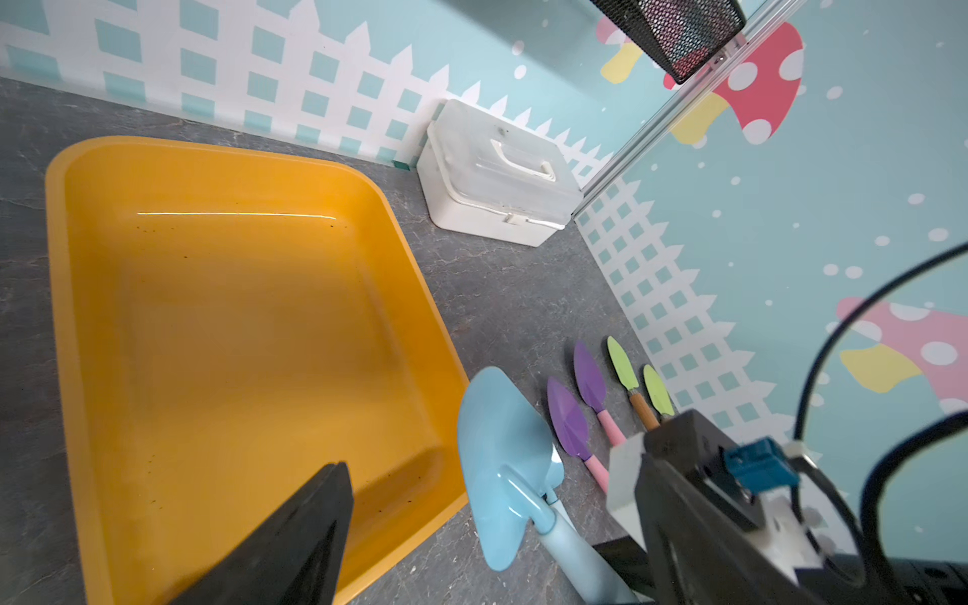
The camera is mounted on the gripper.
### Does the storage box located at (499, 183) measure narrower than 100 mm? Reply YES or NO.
NO

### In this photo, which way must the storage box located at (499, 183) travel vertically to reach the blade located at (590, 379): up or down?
down

